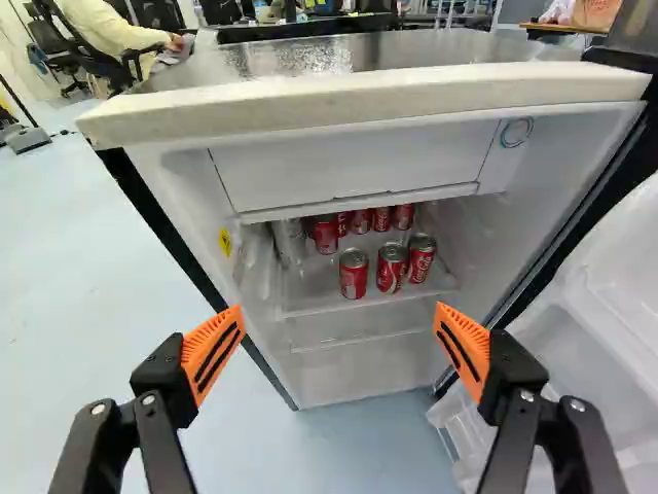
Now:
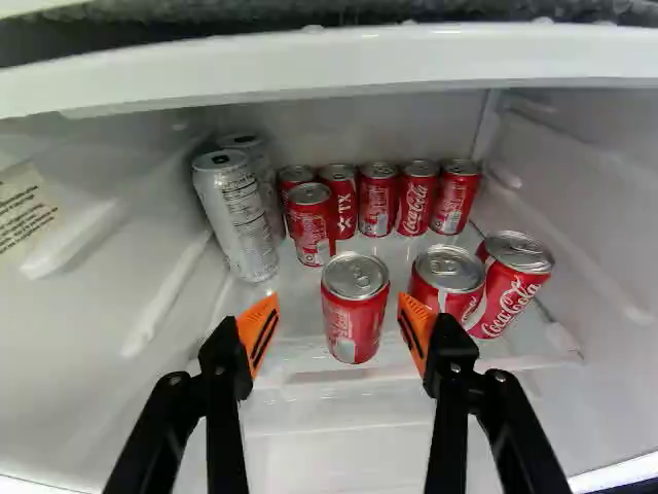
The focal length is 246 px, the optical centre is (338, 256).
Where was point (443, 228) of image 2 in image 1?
[399, 226]
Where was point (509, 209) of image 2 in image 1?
[431, 216]
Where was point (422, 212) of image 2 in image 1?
[386, 220]
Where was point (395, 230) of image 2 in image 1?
[372, 229]
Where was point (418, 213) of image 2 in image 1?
[384, 220]
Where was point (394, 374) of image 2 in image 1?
[373, 302]
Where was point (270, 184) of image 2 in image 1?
hidden
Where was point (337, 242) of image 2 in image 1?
[339, 238]
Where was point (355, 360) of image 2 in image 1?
[355, 297]
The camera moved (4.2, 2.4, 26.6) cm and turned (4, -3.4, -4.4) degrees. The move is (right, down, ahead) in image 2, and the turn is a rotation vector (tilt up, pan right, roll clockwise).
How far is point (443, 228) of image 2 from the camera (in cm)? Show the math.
In image 1: (399, 226)
Lens distortion: small
Corrected for the turn = (399, 226) rotated by (-4, 3.4, 4.4) degrees = (416, 248)
Shift in x = 416 - 443 = -27 px
Pixels from centre = 416 - 338 = 78 px
Depth = (focal length * move right - pixels from centre * move ahead) / shift = (246 * 4.2 - 78 * 26.6) / (-27) = (1033.2 - 2074.8) / (-27) = -1041.6 / (-27) = 38.6 cm
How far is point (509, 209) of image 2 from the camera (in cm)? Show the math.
In image 1: (431, 216)
Lens distortion: small
Corrected for the turn = (431, 216) rotated by (-4, 3.4, 4.4) degrees = (449, 241)
Shift in x = 449 - 509 = -60 px
Pixels from centre = 449 - 338 = 111 px
Depth = (focal length * move right - pixels from centre * move ahead) / shift = (246 * 4.2 - 111 * 26.6) / (-60) = (1033.2 - 2952.6) / (-60) = -1919.4 / (-60) = 32.0 cm
